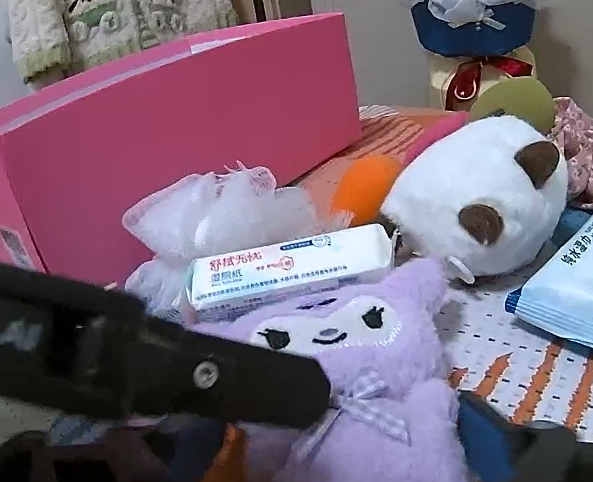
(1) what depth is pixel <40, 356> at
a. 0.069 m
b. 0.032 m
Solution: a.
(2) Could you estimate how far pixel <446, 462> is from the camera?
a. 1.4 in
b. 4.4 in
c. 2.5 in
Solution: b.
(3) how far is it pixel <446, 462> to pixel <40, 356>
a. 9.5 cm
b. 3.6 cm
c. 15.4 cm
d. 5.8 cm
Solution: a.
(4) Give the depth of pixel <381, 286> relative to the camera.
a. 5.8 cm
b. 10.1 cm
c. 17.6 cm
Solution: c.
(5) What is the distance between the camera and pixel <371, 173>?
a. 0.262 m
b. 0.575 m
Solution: a.
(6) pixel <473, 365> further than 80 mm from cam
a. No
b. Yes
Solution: b.
